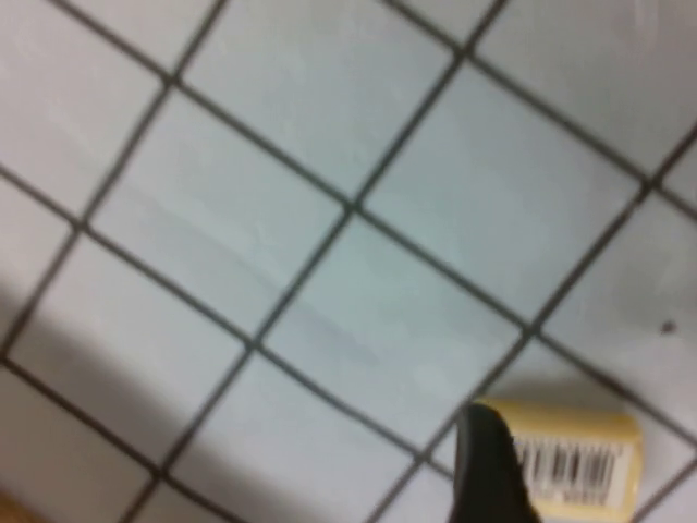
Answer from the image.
distance camera to the point at column 405, row 496 (cm): 17.8
depth reading for the point at column 631, row 123 (cm): 16.0
the point at column 361, row 387 depth estimate (cm): 17.6
